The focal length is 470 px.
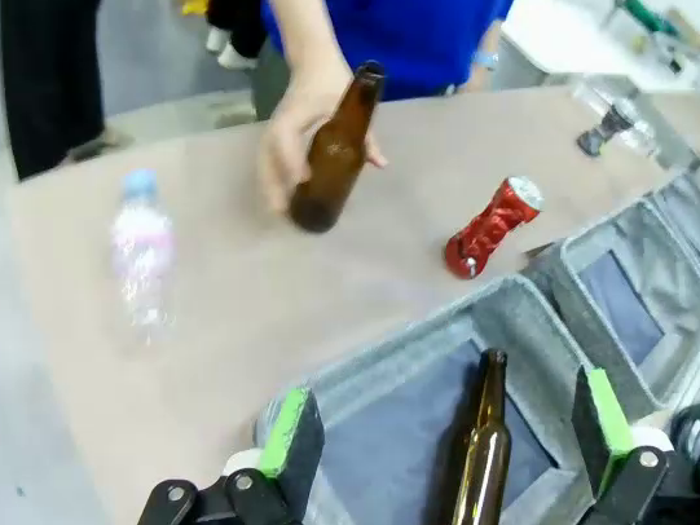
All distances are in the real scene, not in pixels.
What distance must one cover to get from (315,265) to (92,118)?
1.31 m

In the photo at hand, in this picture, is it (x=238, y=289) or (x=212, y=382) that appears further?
(x=238, y=289)

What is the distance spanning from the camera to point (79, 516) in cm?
89.0

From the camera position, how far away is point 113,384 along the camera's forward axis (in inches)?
13.33

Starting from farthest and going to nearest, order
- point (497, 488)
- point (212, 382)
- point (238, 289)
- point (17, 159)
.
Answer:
point (17, 159)
point (238, 289)
point (212, 382)
point (497, 488)

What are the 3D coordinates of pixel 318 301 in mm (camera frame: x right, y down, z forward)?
(-30, 37, 445)

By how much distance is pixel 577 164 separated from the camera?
29.90 inches

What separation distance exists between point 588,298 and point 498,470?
0.652ft

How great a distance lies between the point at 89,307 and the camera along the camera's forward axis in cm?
36.5

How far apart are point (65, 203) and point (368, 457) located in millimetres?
373

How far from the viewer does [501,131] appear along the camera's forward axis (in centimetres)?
72.5

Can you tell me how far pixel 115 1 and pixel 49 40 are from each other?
4.950 ft

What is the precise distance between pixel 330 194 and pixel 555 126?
1.923 feet

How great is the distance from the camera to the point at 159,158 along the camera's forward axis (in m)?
0.47

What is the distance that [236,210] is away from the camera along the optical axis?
0.47 m

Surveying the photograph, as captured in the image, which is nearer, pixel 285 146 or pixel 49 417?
pixel 285 146

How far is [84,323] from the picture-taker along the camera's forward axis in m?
0.35

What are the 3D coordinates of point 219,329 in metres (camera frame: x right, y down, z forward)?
(-0.114, 0.058, 0.397)

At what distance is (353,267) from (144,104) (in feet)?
5.25

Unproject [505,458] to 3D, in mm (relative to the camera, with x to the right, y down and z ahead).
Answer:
(128, 163, 352)

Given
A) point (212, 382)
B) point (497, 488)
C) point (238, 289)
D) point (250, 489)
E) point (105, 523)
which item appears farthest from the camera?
point (105, 523)

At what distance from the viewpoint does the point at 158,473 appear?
31.5 cm

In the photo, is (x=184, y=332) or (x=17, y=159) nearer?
(x=184, y=332)
